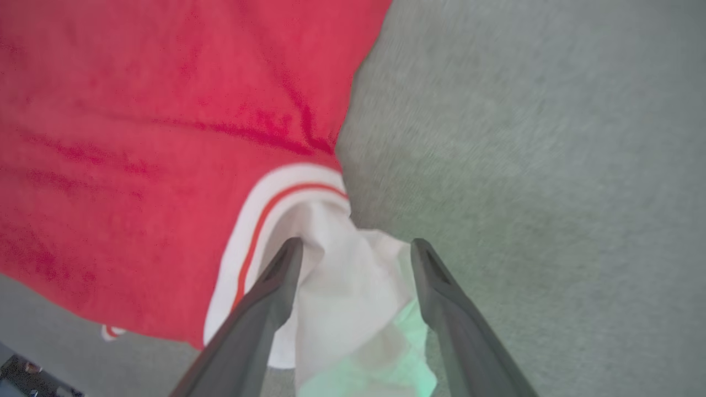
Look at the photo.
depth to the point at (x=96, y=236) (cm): 13.6
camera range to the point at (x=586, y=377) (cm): 13.3
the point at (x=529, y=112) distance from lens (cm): 13.4
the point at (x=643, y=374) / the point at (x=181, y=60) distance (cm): 28.6
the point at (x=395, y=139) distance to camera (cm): 13.5
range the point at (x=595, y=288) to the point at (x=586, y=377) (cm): 4.7
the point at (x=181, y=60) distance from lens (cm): 13.1
